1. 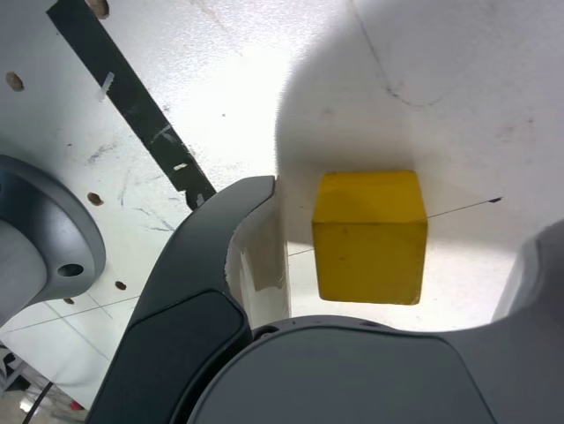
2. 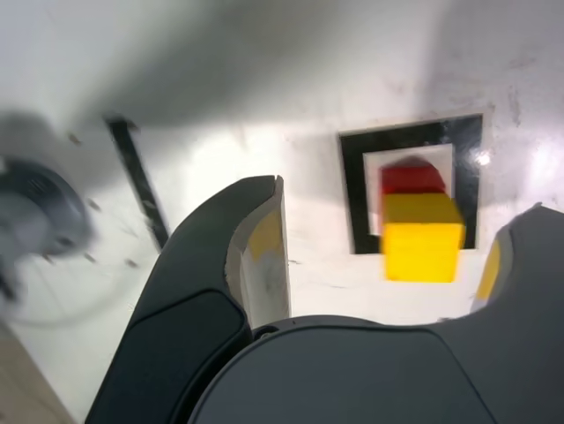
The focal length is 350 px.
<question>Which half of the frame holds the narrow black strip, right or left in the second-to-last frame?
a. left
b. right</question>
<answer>a. left</answer>
